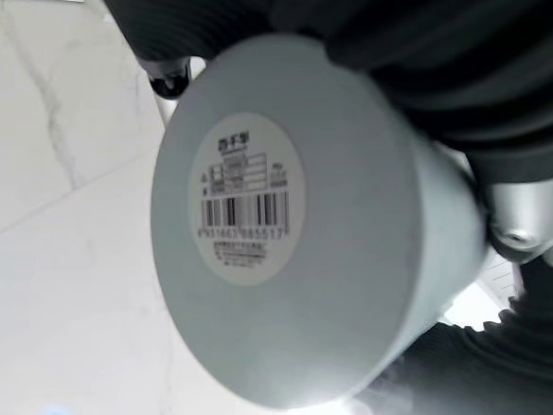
Prompt: Compare the depth of point (61, 153) and point (167, 283). Which is farther?
Response: Point (61, 153)

Prompt: Find which of point (104, 87) and point (437, 98) lies farther from the camera.
Response: Point (104, 87)

Prompt: Distance from camera to point (503, 154): does it exceed 5 in? (Y/N)
Response: N

Prompt: what is distance of point (131, 189) to the camera
I need it in inches. Roughly is fine.
Response: 23 in

Prompt: How far does the camera sit from point (235, 84), in inches? Roughly is fine.
Response: 3 in

